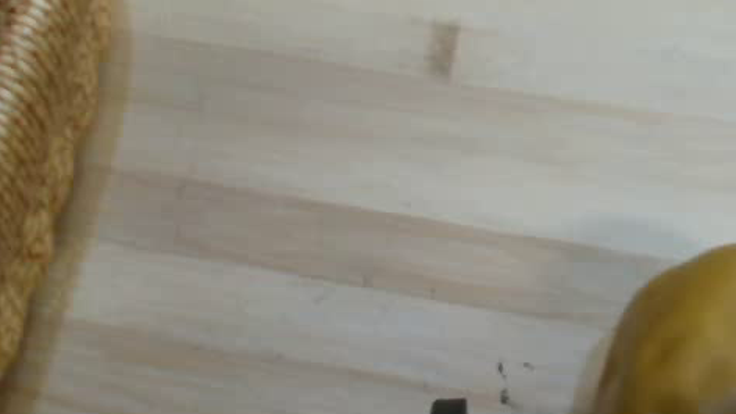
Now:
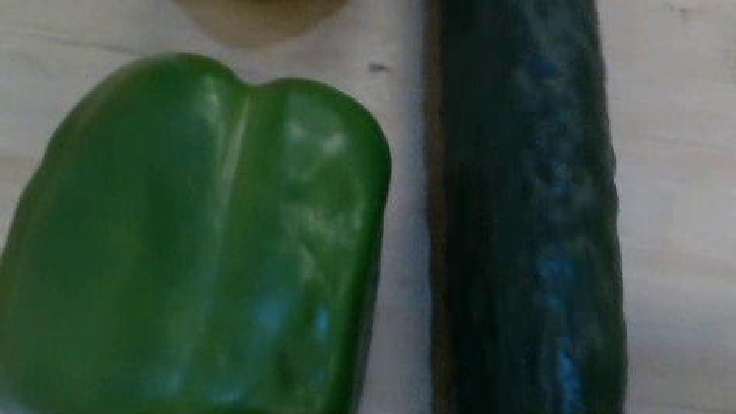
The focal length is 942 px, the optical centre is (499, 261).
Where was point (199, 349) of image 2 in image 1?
out of view
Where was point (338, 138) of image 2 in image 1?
out of view
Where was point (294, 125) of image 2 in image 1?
out of view
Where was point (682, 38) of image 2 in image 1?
out of view
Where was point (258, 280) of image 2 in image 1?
out of view
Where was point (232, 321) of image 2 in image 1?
out of view
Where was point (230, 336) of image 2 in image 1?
out of view
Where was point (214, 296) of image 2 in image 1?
out of view
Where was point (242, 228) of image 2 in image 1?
out of view
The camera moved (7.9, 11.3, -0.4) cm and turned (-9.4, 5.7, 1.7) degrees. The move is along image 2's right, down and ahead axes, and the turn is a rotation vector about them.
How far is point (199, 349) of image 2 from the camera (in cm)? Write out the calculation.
Match in image 1: out of view, so can't triangulate
Depth ≈ 16.9 cm
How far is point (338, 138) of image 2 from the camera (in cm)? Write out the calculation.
Match in image 1: out of view, so can't triangulate
Depth ≈ 18.8 cm
